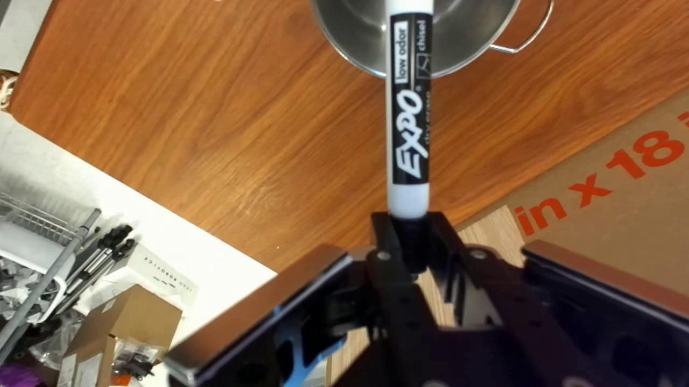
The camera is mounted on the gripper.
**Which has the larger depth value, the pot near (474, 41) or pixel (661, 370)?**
The pot near (474, 41)

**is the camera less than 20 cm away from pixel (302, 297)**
Yes

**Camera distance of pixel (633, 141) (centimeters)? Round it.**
29 cm

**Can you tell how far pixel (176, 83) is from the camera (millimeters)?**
285 mm

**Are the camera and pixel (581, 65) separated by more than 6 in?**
Yes

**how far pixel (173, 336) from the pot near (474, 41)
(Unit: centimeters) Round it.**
162 cm

